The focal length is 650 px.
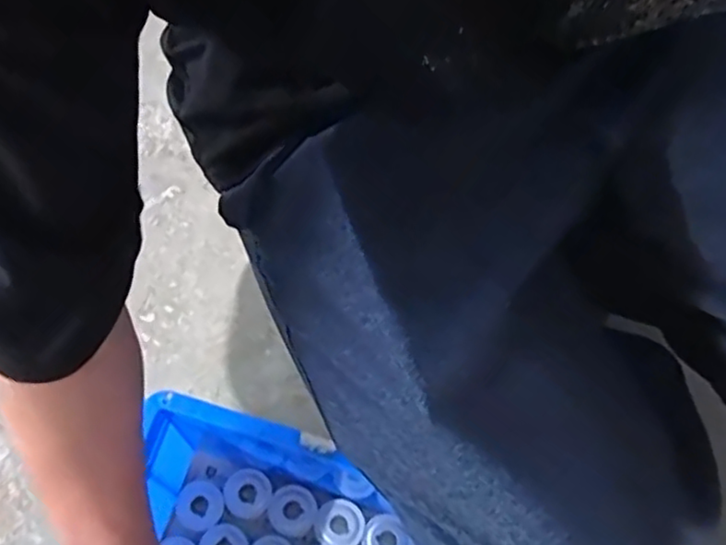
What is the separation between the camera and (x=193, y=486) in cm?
58.2

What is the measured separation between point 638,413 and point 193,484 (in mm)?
394

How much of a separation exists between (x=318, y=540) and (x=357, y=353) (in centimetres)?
29.0

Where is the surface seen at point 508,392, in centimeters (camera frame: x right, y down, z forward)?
(7.0, 6.0, 32.5)

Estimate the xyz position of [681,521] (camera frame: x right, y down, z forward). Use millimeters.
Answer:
(163, 130, 346)

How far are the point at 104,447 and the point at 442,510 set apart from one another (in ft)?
0.647

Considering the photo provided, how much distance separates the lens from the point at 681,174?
0.421 meters

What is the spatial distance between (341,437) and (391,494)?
4.3 centimetres

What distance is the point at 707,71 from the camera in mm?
405

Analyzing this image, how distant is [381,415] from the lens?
0.342 meters

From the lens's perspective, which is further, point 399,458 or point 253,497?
point 253,497

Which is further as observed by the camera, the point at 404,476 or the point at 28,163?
the point at 404,476

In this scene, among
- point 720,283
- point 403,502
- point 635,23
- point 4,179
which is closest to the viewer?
point 4,179

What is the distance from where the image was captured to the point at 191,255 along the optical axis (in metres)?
0.717

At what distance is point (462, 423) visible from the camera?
317mm

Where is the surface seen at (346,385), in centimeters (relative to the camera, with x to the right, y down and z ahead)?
(-1.0, 6.4, 35.8)

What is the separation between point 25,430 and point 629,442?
0.328 meters

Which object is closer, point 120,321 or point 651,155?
point 120,321

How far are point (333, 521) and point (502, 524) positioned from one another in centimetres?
27.6

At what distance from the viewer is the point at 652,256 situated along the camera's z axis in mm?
432

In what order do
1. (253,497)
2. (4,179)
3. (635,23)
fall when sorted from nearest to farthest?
1. (4,179)
2. (635,23)
3. (253,497)

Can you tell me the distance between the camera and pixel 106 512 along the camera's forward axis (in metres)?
0.365

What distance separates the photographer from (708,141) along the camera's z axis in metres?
0.415
